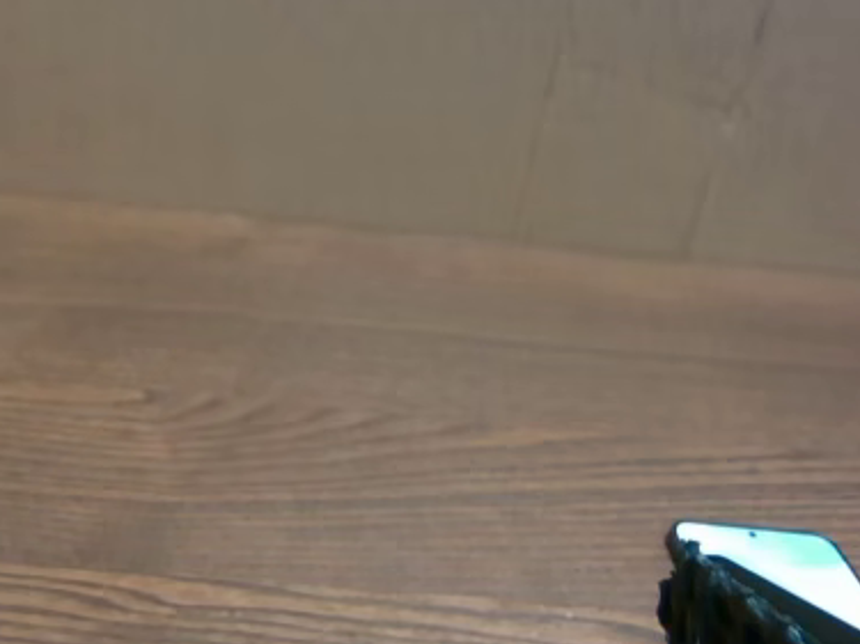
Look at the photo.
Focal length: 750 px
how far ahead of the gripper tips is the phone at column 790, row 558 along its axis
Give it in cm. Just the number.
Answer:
17.3
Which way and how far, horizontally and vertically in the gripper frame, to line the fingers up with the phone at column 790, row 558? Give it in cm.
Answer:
right 20.2; down 16.1
